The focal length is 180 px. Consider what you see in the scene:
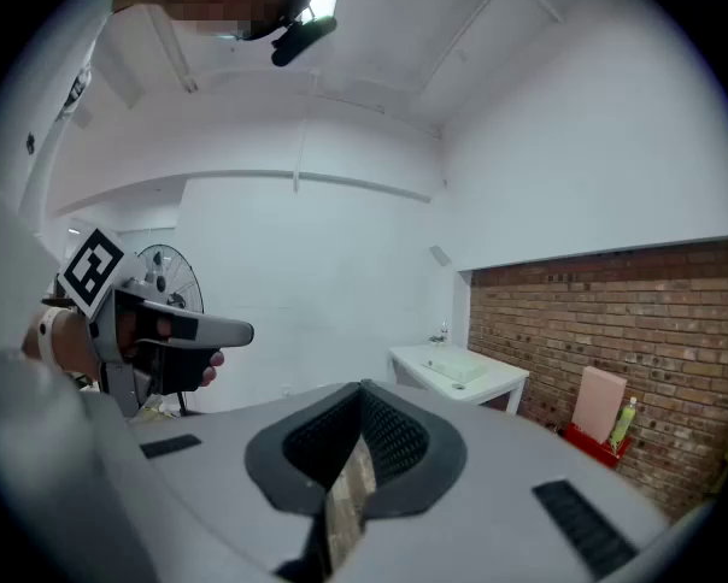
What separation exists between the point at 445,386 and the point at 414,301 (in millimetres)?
913

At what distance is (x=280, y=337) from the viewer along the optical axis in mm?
1326

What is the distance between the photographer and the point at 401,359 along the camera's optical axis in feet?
3.924

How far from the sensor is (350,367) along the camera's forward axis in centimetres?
145.3

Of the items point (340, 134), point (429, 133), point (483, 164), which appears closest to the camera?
point (483, 164)

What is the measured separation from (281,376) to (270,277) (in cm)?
79.9

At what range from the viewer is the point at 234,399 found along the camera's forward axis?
120.2 cm

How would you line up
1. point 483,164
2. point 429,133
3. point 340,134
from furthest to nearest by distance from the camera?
point 429,133 → point 340,134 → point 483,164

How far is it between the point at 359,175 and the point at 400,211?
1.635 ft

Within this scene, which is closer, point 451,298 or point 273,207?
point 273,207

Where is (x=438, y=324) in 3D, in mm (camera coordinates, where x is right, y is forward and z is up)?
(711, 1674, -316)

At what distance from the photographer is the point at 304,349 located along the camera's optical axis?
4.486ft

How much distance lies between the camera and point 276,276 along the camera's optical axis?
4.365 ft

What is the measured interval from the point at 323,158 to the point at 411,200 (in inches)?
35.84

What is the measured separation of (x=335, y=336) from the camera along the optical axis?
143.2 cm

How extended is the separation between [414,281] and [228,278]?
5.150 feet

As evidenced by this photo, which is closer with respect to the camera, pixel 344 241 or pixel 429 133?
pixel 344 241

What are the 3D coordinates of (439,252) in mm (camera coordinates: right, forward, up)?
(694, 1604, 361)

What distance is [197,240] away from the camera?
1160 millimetres

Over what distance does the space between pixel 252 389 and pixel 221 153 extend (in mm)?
2107

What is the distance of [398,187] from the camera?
1566mm

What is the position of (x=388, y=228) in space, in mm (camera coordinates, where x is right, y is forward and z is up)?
(223, 1586, 568)
